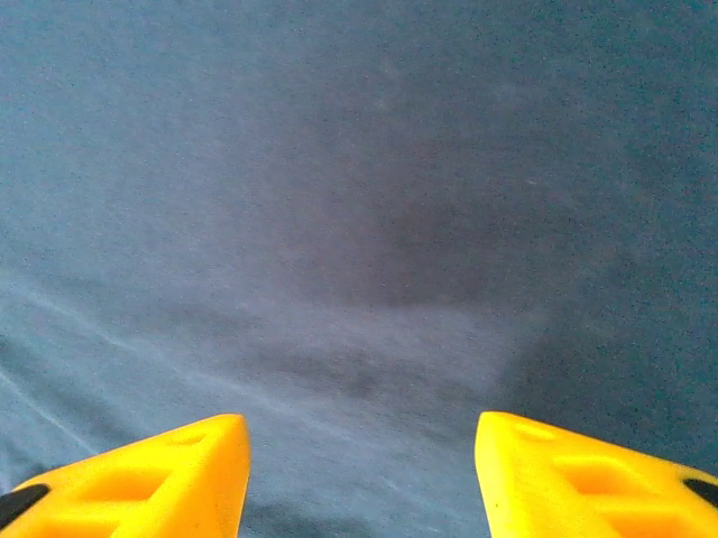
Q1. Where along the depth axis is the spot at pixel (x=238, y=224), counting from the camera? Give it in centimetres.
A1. It's roughly 12.7 centimetres from the lens.

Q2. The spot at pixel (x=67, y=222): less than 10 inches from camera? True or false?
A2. true

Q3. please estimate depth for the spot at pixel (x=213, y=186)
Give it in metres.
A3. 0.128 metres from the camera.

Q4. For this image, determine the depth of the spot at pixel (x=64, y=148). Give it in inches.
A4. 6.1 inches from the camera.

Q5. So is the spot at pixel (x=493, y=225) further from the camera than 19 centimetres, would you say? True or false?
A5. false

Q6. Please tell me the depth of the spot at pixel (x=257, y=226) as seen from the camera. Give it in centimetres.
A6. The camera is 12.4 centimetres from the spot at pixel (x=257, y=226).

